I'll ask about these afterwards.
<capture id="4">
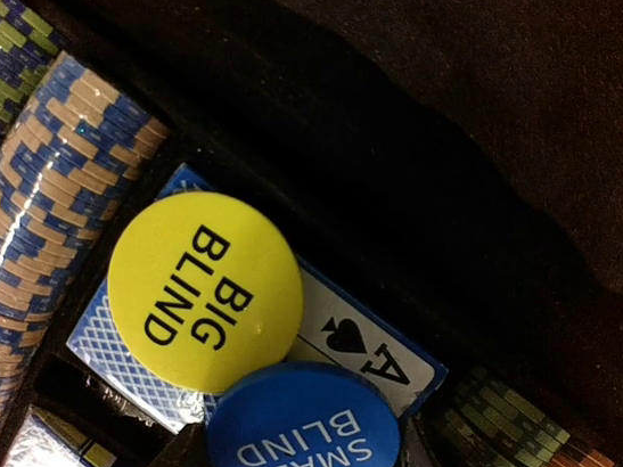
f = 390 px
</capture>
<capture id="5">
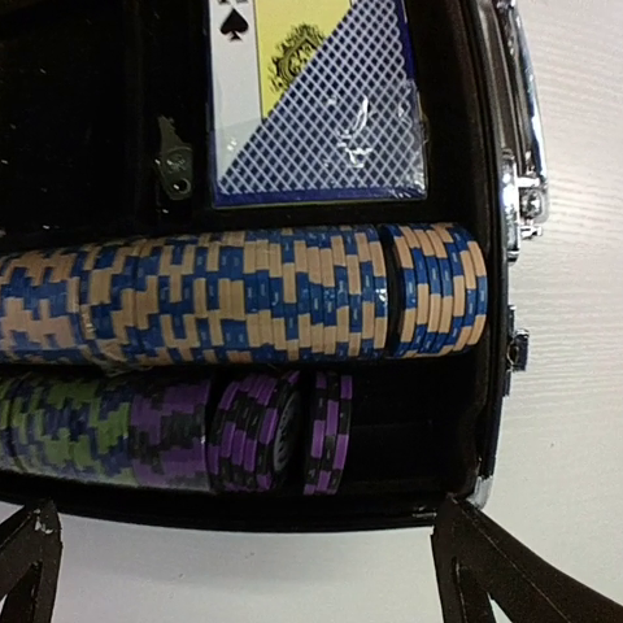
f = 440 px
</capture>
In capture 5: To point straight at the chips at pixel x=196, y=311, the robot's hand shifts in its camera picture up.
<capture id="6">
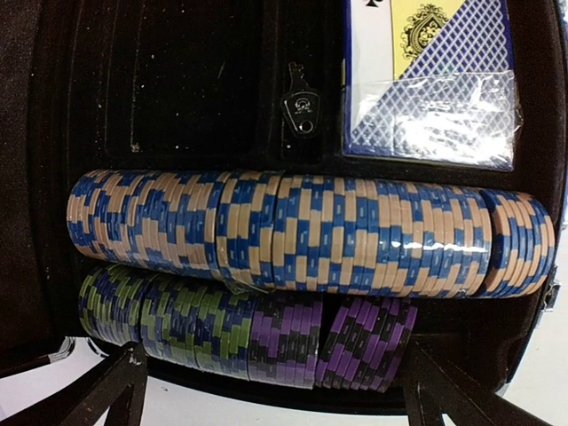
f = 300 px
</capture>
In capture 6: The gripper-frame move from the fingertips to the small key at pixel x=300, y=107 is 0.010 m right, 0.074 m up and 0.060 m forward.
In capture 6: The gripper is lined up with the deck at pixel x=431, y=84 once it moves 0.053 m right and 0.088 m up.
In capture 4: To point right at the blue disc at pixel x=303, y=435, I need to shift 0.000 m left and 0.007 m up.
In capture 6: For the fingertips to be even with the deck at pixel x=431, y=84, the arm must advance 0.035 m.
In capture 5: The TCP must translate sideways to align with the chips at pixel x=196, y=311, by 0.013 m left.
